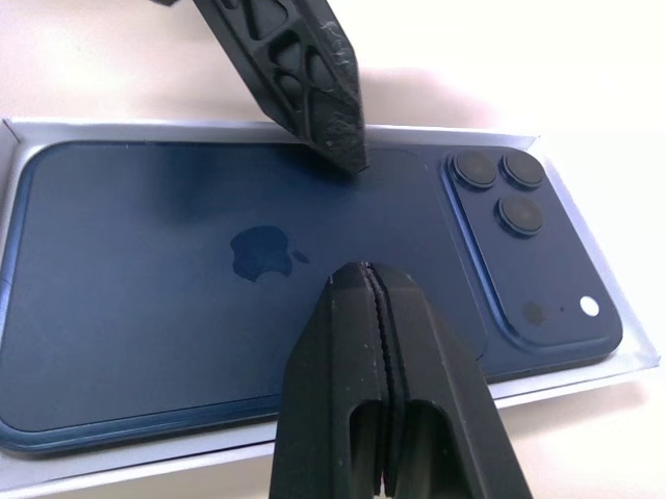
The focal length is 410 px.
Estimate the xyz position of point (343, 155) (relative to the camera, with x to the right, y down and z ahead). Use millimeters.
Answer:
(4, -26, 112)

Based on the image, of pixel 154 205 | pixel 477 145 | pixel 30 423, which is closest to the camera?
pixel 30 423

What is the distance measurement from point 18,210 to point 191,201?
0.039 metres

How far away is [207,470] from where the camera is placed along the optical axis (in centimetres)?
8.4

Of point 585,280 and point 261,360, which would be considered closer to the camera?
point 261,360

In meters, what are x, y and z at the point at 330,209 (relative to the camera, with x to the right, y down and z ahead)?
(0.001, -0.011, 0.110)

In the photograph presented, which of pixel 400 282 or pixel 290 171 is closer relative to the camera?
pixel 400 282

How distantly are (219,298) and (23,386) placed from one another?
39 millimetres

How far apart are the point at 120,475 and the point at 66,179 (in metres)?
0.069

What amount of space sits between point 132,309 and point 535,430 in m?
0.110

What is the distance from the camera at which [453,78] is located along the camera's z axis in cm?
18.1

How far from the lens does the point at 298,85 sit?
0.342ft

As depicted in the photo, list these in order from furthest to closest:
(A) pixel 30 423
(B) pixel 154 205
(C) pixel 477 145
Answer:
1. (C) pixel 477 145
2. (B) pixel 154 205
3. (A) pixel 30 423

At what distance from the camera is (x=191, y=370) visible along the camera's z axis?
0.082m

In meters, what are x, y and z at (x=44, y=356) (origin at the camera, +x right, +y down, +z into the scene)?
(-0.055, 0.021, 0.078)

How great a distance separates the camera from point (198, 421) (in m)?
0.078

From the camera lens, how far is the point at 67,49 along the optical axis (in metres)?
0.148

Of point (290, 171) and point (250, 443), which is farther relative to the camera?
point (290, 171)

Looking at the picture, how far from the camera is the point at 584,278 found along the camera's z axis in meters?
0.119

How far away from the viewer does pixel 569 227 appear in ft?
0.423

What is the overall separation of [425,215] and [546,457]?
2.91 inches

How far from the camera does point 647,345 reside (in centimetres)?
11.7
